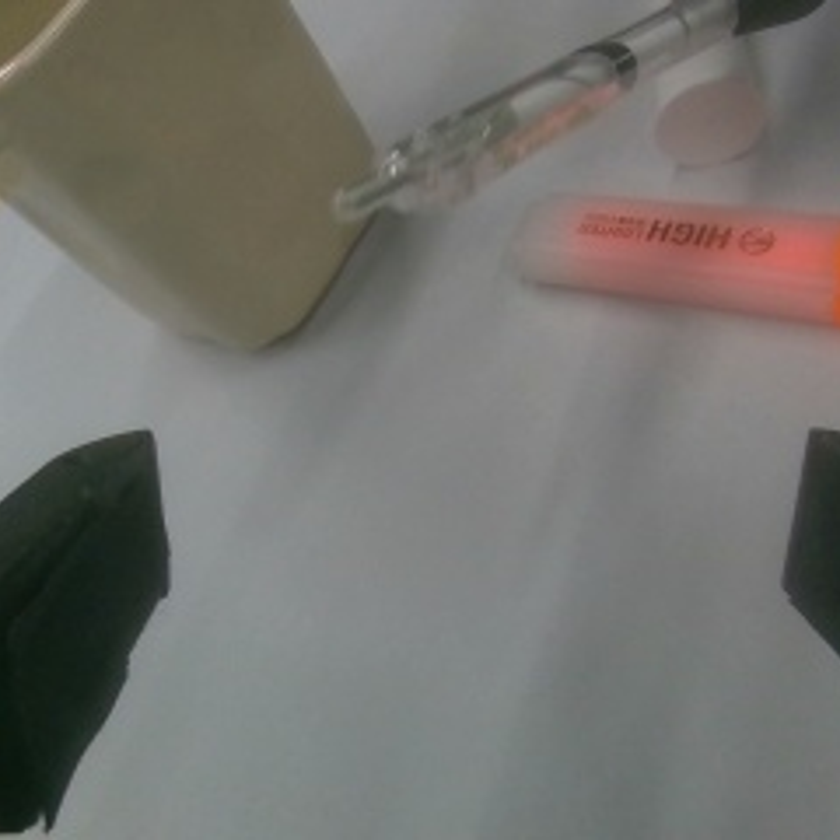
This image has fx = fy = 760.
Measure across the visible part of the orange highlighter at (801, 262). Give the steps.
True span ≈ 2.3 cm
Edges: (797, 317), (806, 215)
Apparent span = √((806 - 797)² + (317 - 215)²) = 102 px
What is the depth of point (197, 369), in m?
0.255
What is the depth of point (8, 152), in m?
0.170
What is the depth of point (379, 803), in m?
0.161
